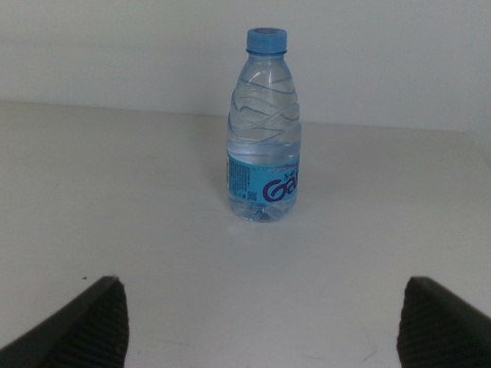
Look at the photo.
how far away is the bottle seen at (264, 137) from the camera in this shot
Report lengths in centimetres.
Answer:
38.1 centimetres.
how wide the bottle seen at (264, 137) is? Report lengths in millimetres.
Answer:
61 millimetres.
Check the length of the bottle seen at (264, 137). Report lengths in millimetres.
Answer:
166 millimetres.
